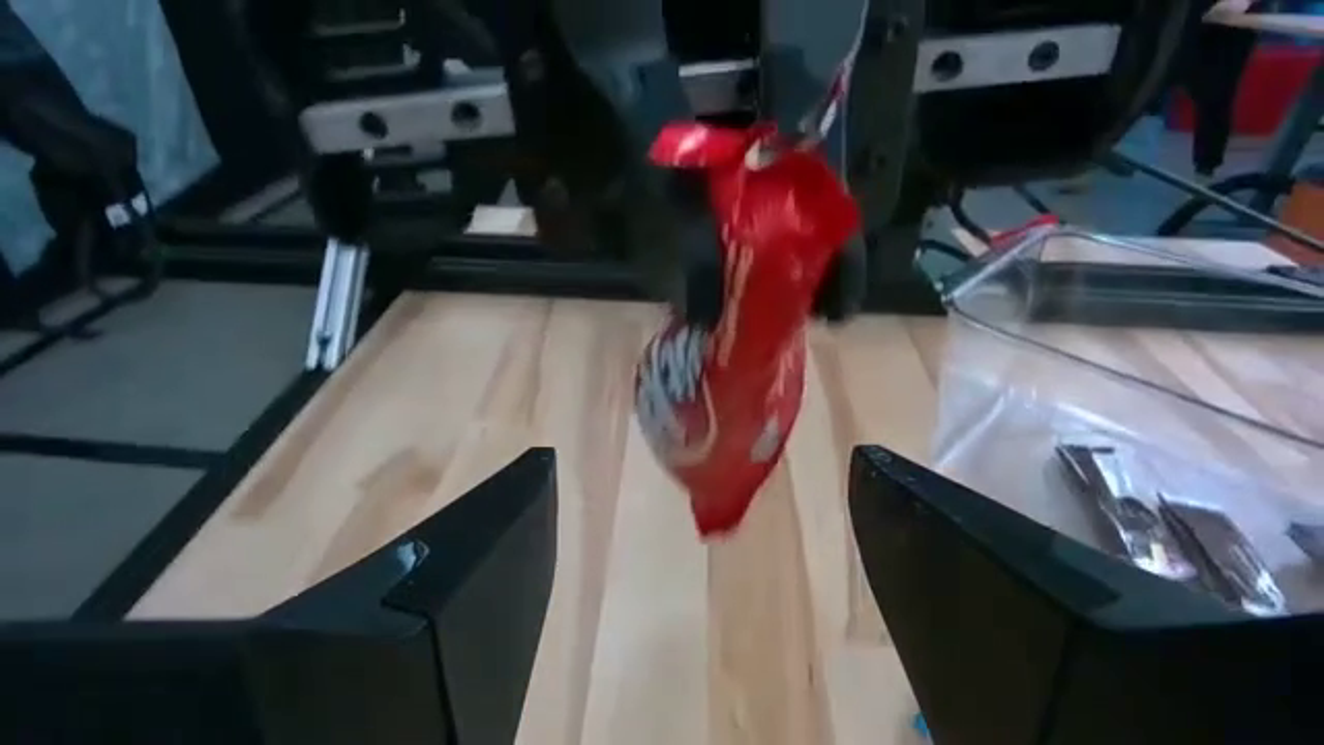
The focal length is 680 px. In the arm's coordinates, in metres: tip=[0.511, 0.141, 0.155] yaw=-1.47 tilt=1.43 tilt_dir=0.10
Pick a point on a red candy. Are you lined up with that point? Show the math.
Red candy: at (718, 381)
Where the gripper would land, going straight down: below the image
Offset right in the image ≈ -0.003 m
Offset up in the image ≈ -0.015 m, ignoring height (the point only appears above the landing spot because of the viewpoint)
Image right, in the arm's axes = (cos(yaw), sin(yaw)) = (cos(-1.47), sin(-1.47)) = (0.101, -0.995)
Image up, in the arm's axes = (-sin(yaw), cos(yaw)) = (0.995, 0.101)
Move = offset right * image right + offset up * image up = -0.003 * (0.101, -0.995) + (-0.015) * (0.995, 0.101) = (-0.015, 0.001) m
Goal = tip + move = (0.511, 0.141) + (-0.015, 0.001) = (0.496, 0.142) m
Length of the move = sqrt((-0.015)^2 + 0.001^2) = 0.015 m
Lined up (within 0.02 m)? 0.015 < 0.02, so yes
